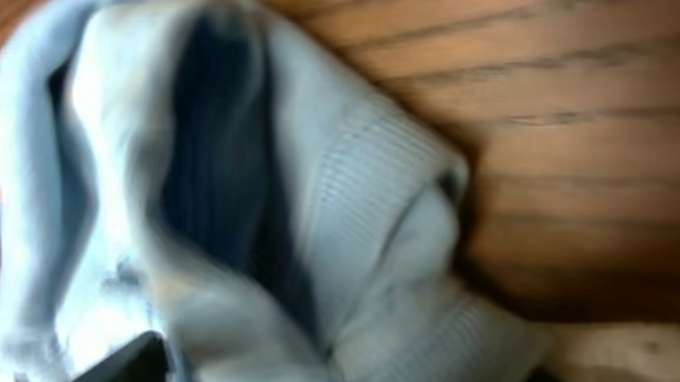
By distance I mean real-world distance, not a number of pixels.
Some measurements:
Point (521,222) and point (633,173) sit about 1.9 cm from each other.
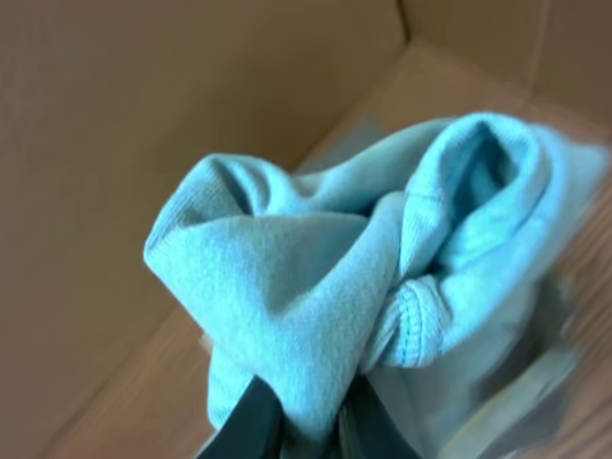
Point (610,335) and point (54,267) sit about 48.2 cm from each other.
